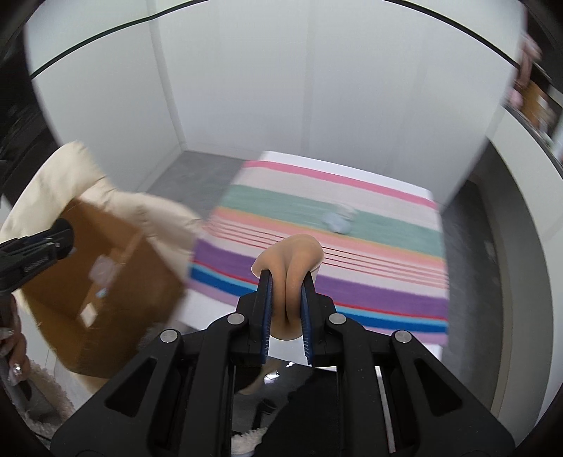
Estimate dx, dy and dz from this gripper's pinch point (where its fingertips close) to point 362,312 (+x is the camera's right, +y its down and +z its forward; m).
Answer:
(0.157, 0.142, 0.254)

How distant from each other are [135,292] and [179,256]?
216 mm

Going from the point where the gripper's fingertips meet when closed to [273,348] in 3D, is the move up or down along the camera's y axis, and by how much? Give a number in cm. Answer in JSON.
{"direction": "down", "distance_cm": 19.3}

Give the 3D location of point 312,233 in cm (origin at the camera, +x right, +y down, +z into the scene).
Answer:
(6.9, 2.7, 49.1)

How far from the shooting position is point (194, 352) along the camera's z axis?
61mm

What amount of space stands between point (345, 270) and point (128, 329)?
0.43 metres

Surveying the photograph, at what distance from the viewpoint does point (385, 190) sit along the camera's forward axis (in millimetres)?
577

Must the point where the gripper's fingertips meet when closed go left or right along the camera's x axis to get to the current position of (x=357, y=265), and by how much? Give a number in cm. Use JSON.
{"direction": "right", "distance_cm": 16.1}

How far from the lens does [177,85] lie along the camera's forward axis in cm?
102.0

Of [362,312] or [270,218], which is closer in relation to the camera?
[362,312]

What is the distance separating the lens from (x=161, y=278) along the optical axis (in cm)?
35.3

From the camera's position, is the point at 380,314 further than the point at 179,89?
No

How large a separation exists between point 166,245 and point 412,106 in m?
1.07

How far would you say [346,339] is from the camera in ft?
0.21

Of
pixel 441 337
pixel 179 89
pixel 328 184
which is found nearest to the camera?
pixel 441 337

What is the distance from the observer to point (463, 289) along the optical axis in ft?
2.68

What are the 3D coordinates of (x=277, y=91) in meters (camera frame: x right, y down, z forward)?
(-0.026, -0.637, 0.919)

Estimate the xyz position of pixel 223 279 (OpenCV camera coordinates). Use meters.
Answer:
(-0.120, 0.117, 0.425)

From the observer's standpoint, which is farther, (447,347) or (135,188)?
(135,188)

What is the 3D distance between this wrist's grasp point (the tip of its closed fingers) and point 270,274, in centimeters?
2.2

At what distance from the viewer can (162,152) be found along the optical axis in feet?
4.10

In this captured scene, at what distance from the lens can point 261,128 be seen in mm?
1123

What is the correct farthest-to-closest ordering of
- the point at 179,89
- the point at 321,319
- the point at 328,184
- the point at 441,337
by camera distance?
the point at 179,89
the point at 328,184
the point at 441,337
the point at 321,319

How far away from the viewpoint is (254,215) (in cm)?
52.1

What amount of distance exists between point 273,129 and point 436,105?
2.787 feet

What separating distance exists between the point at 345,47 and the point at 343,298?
2.983 feet

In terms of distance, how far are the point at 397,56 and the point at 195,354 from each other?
1.01 metres
